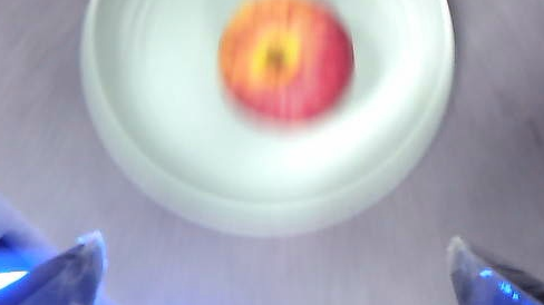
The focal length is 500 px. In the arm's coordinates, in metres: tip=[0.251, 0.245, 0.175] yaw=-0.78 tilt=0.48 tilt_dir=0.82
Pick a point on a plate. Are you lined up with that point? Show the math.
Plate: at (238, 174)
Where the gripper would land: (281, 229)
Error right in the image ≈ -0.026 m
Error up in the image ≈ 0.032 m
Image right, in the arm's axes = (cos(yaw), sin(yaw)) = (cos(-0.78), sin(-0.78)) = (0.711, -0.703)
Image up, in the arm's axes = (-sin(yaw), cos(yaw)) = (0.703, 0.711)
Move = error right · image right + error up · image up = -0.026 · (0.711, -0.703) + 0.032 · (0.703, 0.711) = (0.004, 0.041) m
Goal = tip + move = (0.251, 0.245) + (0.004, 0.041) = (0.255, 0.286) m
Distance to move = √(0.004² + 0.041²) = 0.041 m
Lined up (within 0.02 m)? 0.041 ≥ 0.02, so no
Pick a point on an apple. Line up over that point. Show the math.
Apple: at (284, 45)
Where the gripper would land: (281, 229)
Error right in the image ≈ 0.001 m
Error up in the image ≈ 0.087 m
Image right, in the arm's axes = (cos(yaw), sin(yaw)) = (cos(-0.78), sin(-0.78)) = (0.711, -0.703)
Image up, in the arm's axes = (-sin(yaw), cos(yaw)) = (0.703, 0.711)
Move = error right · image right + error up · image up = 0.001 · (0.711, -0.703) + 0.087 · (0.703, 0.711) = (0.062, 0.061) m
Goal = tip + move = (0.251, 0.245) + (0.062, 0.061) = (0.313, 0.306) m
Distance to move = √(0.062² + 0.061²) = 0.087 m
Lined up before moving (within 0.02 m)? 0.087 ≥ 0.02, so no
